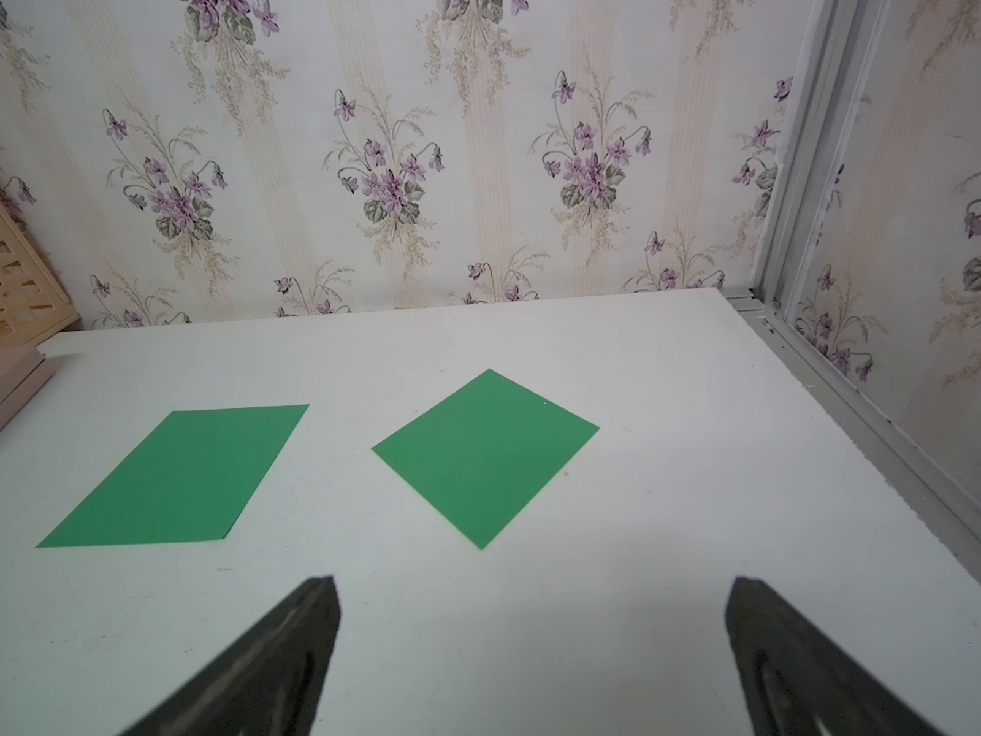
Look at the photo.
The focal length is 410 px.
(1) Euclidean distance, fingertips → the green sheet near x=175, y=494? No need to be exact.
Solution: 12 inches.
